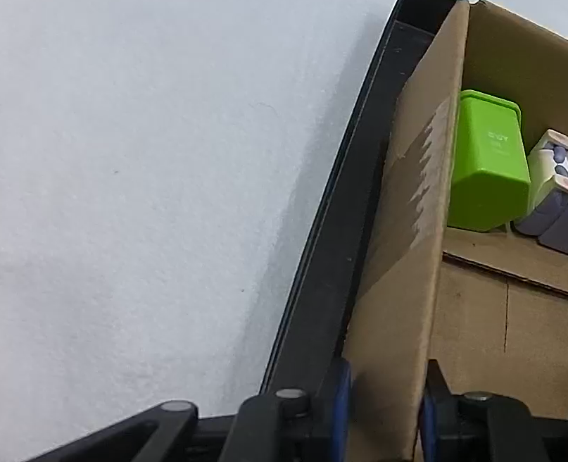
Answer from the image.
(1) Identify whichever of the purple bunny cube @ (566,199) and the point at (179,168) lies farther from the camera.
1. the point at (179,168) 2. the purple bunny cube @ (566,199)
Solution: 1
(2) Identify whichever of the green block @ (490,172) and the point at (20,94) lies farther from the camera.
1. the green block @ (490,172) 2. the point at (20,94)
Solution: 2
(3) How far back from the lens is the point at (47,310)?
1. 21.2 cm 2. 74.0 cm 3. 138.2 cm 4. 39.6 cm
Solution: 1
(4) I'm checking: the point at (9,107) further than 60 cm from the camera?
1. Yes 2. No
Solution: 2
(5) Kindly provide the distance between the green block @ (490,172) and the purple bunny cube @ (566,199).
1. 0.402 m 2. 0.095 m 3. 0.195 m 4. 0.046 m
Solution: 4
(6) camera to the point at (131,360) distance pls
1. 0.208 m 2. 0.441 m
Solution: 1
